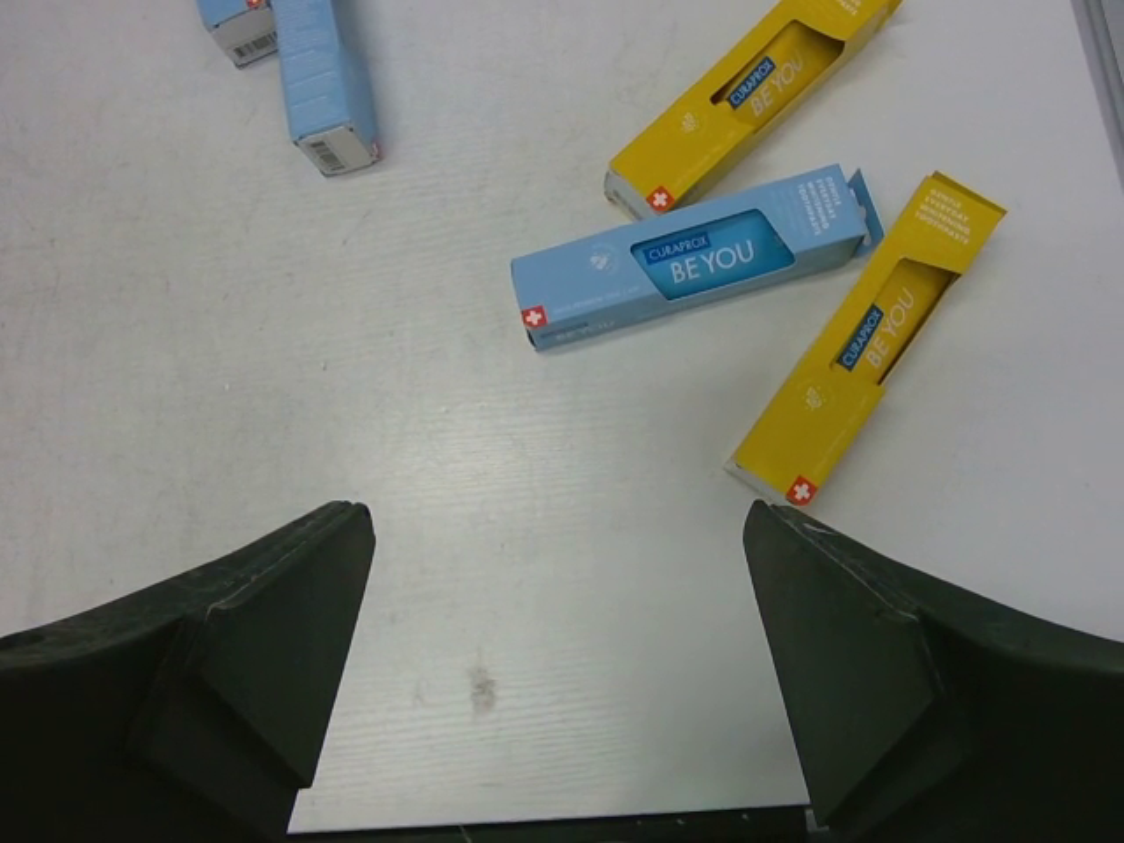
true width of the blue carton at [766, 236] - 1.7 inches
the blue carton at [766, 236] longest visible dimension - 6.7 inches
camera-to-yellow toothpaste carton at [833, 390] distance - 11.4 inches
